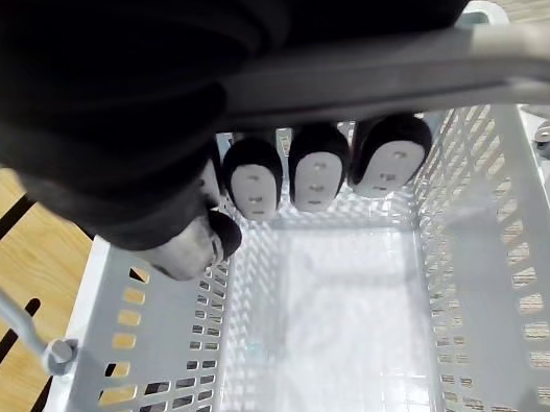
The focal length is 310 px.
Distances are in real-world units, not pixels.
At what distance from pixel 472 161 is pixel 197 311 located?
248 millimetres

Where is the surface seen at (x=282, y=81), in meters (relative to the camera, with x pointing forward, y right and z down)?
(0.062, 0.001, -0.024)

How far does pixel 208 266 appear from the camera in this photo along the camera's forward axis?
0.343ft

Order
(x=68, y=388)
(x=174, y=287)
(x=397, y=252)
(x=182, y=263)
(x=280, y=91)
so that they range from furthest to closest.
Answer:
1. (x=397, y=252)
2. (x=174, y=287)
3. (x=68, y=388)
4. (x=182, y=263)
5. (x=280, y=91)

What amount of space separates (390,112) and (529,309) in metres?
0.159

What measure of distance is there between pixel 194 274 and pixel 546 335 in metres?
0.165

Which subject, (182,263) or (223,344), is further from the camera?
(223,344)

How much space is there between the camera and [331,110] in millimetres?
67

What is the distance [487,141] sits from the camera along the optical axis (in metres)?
0.222

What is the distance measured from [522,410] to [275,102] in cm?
20.3

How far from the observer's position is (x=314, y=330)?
331 mm

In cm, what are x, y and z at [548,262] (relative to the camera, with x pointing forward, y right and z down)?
(15.4, 12.8, 2.7)

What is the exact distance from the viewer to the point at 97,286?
176 mm

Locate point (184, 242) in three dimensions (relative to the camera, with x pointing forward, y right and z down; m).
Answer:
(0.082, -0.024, 0.010)

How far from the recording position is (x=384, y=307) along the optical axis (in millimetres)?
322

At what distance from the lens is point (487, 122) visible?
221 mm

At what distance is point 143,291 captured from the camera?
0.212m

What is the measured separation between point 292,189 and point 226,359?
0.926ft

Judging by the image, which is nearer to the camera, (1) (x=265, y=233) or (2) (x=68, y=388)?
(2) (x=68, y=388)

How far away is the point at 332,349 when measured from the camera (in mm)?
322

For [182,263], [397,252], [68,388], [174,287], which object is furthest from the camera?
[397,252]

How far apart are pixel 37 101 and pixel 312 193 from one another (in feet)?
0.236
